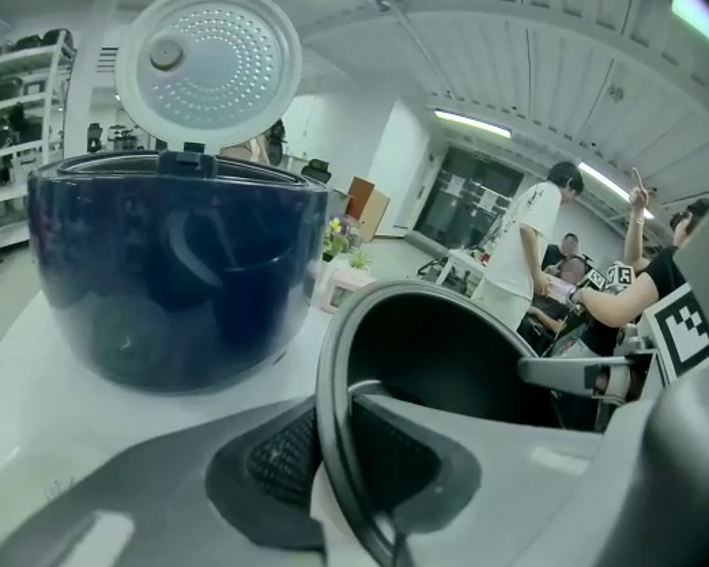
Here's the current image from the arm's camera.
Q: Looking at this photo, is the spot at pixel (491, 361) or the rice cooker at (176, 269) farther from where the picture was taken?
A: spot at pixel (491, 361)
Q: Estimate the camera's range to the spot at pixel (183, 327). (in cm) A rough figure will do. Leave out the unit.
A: 9
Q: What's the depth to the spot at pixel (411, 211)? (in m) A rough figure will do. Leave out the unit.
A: 4.76
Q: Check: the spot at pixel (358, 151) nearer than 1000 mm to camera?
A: No
